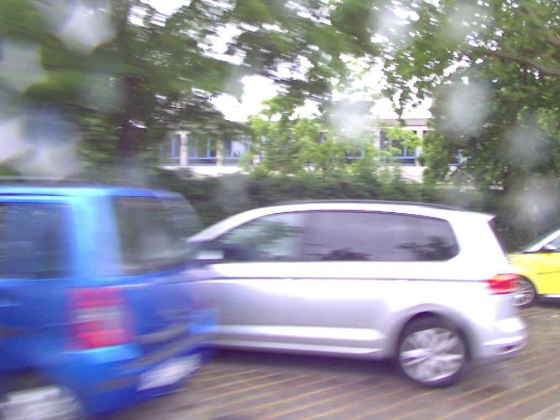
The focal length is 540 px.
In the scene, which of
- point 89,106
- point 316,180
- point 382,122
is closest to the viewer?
point 89,106

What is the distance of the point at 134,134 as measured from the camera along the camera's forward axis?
9.81m

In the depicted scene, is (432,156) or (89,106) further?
(432,156)

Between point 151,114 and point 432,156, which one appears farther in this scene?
point 432,156

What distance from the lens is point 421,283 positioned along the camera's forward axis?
4869mm

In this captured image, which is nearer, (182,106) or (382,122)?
(182,106)

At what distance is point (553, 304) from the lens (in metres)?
9.64

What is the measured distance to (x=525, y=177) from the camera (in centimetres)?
2037

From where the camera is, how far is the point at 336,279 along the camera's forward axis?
4984mm

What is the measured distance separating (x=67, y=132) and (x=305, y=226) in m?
5.69

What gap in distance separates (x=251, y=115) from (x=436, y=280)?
25.6 metres

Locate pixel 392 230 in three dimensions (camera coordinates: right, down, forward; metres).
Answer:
(1.04, 0.18, 4.98)

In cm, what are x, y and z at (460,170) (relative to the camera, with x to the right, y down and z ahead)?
(634, -131, 1896)

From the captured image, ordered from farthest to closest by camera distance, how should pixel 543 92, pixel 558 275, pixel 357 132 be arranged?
pixel 357 132 → pixel 543 92 → pixel 558 275

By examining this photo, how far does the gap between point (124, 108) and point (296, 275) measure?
18.2 feet

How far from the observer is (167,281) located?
3638 mm

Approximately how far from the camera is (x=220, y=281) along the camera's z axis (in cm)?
526

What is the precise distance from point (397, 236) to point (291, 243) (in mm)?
1033

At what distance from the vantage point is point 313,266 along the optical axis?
16.7ft

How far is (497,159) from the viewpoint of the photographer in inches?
721

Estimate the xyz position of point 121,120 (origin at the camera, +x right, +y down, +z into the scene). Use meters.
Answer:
(-2.64, -1.44, 9.12)

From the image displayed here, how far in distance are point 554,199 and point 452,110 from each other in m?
5.85

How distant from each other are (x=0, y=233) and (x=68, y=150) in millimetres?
5721
